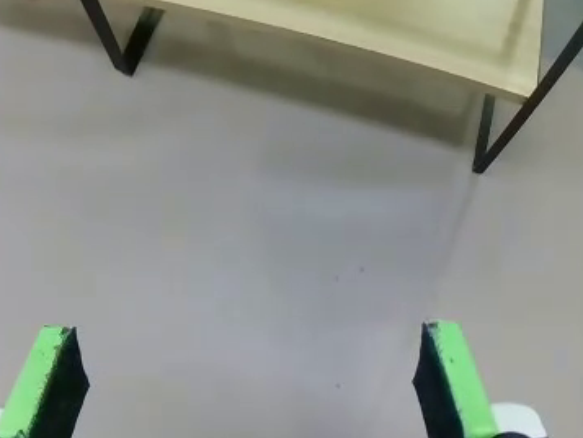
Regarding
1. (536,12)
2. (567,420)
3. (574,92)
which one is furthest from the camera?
(574,92)

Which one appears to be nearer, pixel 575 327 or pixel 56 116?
pixel 575 327

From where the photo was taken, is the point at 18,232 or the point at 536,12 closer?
the point at 536,12

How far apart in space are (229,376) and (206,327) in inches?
2.04

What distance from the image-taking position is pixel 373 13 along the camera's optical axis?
45.7 centimetres

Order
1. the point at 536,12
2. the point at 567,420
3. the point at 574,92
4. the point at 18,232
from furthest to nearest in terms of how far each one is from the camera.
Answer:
the point at 574,92 → the point at 18,232 → the point at 567,420 → the point at 536,12

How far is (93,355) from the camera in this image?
54.2 centimetres

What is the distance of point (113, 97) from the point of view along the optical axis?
61.3cm

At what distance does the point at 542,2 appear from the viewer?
463 mm

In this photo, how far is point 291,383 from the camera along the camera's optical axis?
1.766 feet

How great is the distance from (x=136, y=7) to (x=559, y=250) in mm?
548

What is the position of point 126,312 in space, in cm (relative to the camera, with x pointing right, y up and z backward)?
(-16.0, -9.3, -55.4)

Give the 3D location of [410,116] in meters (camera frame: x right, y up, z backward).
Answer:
(0.128, 0.107, -0.609)

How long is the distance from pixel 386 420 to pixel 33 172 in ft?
1.45

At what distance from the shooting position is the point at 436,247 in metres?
0.57

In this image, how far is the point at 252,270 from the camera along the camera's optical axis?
56.5 cm

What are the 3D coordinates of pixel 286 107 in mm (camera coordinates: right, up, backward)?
(-4, 117, -610)

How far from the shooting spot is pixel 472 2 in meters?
0.46

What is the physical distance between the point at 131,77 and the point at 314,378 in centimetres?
37.3

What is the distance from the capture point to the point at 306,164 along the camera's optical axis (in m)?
0.59

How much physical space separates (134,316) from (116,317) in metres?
0.02

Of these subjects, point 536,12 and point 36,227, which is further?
point 36,227

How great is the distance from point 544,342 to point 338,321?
21.1 cm
